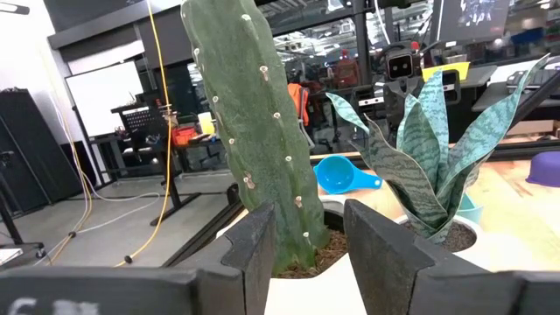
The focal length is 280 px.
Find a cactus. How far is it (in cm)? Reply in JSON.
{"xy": [236, 57], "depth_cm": 18.0}
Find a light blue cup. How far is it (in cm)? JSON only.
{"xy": [341, 178], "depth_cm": 64.8}
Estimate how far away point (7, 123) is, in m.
2.980
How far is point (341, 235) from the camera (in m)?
0.252
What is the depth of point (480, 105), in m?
0.929
